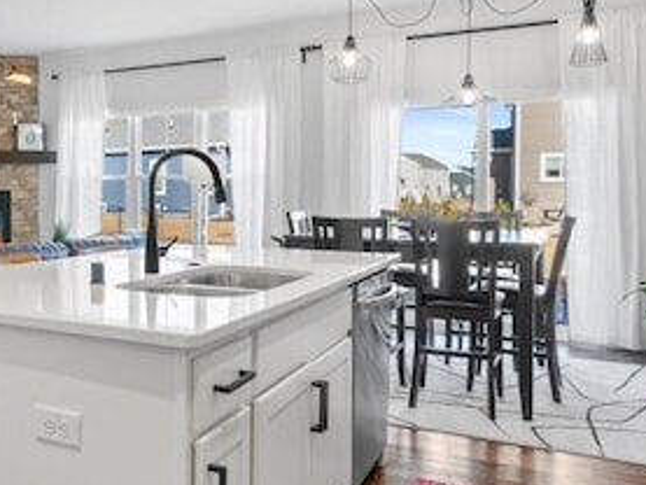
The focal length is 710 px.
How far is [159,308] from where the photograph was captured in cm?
156

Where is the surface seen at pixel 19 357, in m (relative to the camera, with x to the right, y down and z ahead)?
(-0.67, 0.26, 1.46)

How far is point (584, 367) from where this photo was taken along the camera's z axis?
17.1ft

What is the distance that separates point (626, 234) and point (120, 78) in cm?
474

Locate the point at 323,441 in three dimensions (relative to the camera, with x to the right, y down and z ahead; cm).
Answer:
(-2, 62, 229)

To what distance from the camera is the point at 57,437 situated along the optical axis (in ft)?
4.72

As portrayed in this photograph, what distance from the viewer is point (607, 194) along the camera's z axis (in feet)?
18.6

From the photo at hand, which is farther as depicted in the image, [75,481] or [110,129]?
[110,129]

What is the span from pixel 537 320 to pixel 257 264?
98.5 inches

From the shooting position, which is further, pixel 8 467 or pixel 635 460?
pixel 635 460

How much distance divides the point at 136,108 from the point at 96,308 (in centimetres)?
594

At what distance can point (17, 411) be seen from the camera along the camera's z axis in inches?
58.0

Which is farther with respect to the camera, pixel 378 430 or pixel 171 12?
pixel 171 12

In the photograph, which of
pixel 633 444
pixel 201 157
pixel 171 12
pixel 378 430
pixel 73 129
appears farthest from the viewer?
pixel 73 129

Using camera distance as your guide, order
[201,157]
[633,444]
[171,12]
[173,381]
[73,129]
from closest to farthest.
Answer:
1. [173,381]
2. [201,157]
3. [633,444]
4. [171,12]
5. [73,129]

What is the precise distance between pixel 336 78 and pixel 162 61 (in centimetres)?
272

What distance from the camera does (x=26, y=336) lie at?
1446 millimetres

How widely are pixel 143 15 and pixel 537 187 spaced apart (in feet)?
11.6

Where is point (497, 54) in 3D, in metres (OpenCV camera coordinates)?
(1.29, -1.48, 5.92)

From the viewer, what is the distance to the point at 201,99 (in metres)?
6.83

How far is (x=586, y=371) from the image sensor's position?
508 cm

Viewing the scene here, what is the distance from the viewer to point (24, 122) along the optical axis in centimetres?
729

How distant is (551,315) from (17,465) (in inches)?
136
